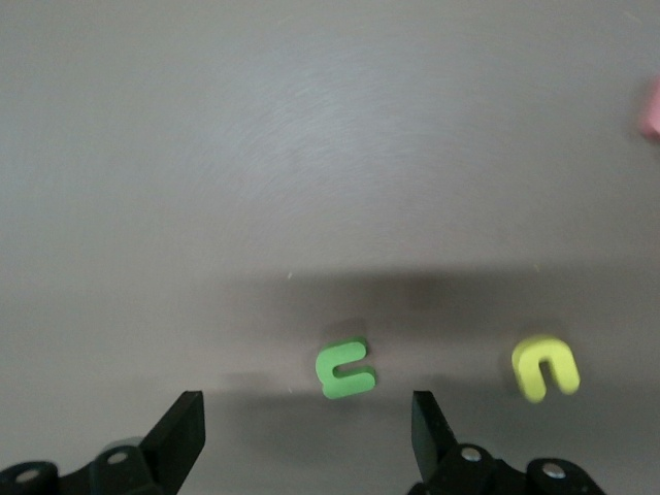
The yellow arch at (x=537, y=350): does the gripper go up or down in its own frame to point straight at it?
Move the gripper up.
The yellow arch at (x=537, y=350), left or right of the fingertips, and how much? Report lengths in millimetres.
97 millimetres right, more or less.
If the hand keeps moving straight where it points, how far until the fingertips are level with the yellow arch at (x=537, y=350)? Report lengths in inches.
0.2 inches or so.
